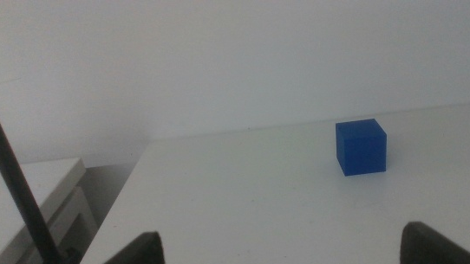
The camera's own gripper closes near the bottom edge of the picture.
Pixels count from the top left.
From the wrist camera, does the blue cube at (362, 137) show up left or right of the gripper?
Right.
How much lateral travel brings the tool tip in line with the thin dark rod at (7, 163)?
Left 28.8 centimeters.
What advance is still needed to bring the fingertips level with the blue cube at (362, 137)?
About 33.6 centimeters.
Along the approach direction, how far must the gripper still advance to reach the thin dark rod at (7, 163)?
About 29.5 centimeters.
